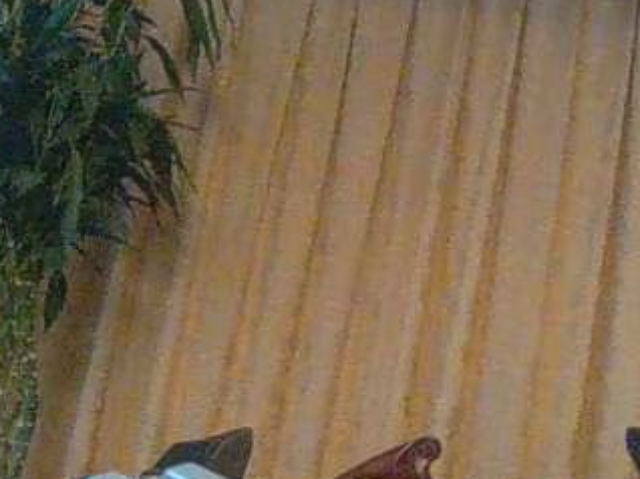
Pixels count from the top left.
Are the camera and the spot at 59,447 separated by more than 4 m?
Options: Yes | No
No

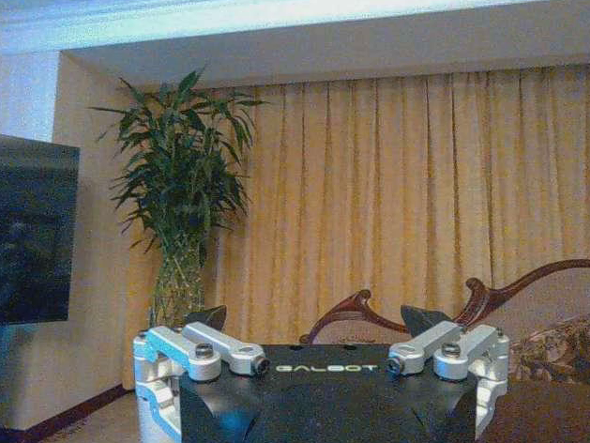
Are the camera and the spot at 264,255 separated by more than 4 m?
Options: No | Yes
No

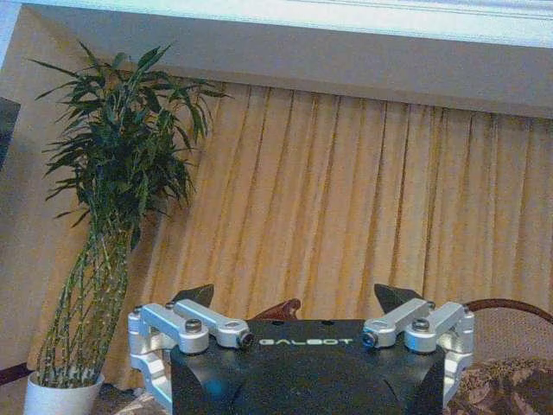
Are the camera and the spot at 85,399 separated by more than 1 m?
Options: No | Yes
Yes

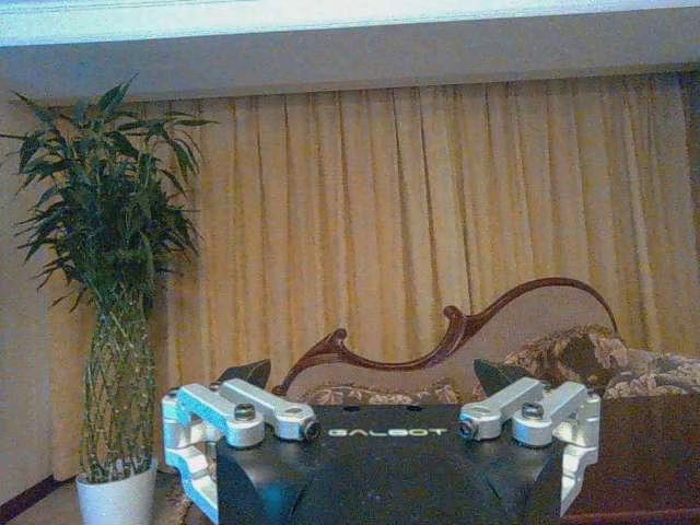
Are the camera and the spot at 66,339 separated by more than 2 m?
Options: Yes | No
Yes

